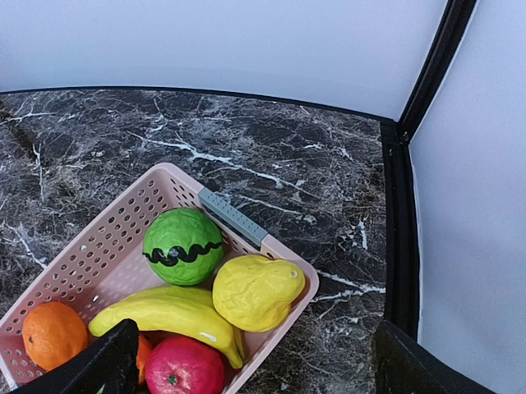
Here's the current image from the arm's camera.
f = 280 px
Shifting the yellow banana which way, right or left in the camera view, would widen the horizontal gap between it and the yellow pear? Left
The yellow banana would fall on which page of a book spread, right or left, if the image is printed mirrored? Right
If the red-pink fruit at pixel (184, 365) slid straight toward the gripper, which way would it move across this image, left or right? Right
